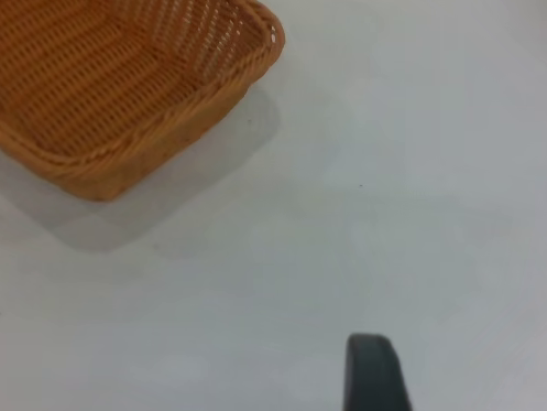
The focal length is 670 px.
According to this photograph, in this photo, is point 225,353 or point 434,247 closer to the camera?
point 225,353

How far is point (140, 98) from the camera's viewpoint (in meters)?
0.516

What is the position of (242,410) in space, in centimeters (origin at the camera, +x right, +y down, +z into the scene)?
(-1.9, 12.8, 41.6)

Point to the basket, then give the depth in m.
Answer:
(105, 160), 0.381 m

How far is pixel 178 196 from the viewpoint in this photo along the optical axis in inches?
19.26

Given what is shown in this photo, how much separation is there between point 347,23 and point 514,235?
23.5cm

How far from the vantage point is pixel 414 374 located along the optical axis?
1.451 ft

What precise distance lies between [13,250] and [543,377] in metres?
0.364

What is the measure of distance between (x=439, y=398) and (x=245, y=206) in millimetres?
185

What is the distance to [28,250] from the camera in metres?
0.452

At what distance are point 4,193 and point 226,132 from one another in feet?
0.557

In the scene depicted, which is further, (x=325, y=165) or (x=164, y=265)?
(x=325, y=165)

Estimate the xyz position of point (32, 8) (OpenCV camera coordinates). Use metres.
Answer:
(-0.197, -0.161, 0.547)

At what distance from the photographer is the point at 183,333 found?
0.436 meters

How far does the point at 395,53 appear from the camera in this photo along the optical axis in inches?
23.26

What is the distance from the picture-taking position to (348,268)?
47.6 cm

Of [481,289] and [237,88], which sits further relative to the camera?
[481,289]

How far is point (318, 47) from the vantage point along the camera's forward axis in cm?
58.3
